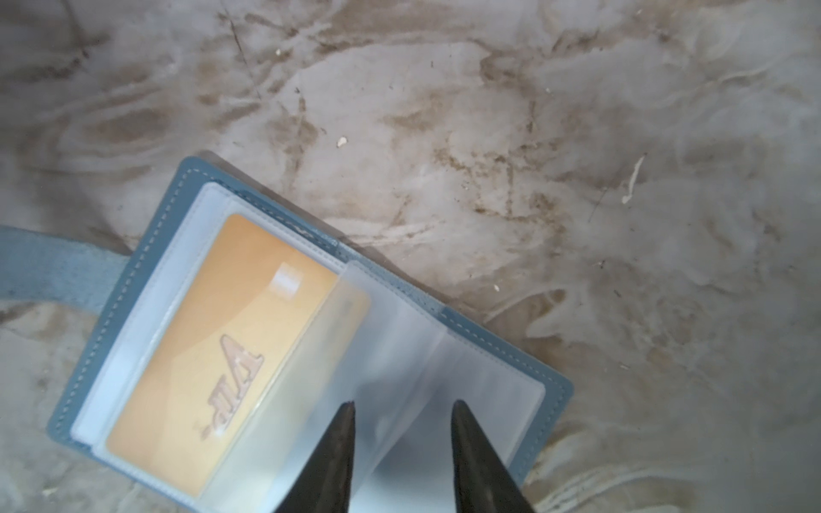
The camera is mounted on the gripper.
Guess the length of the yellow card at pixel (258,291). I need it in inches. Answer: 3.4in
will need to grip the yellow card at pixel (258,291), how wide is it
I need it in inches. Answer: 1.5in
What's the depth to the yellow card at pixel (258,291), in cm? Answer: 9.6cm
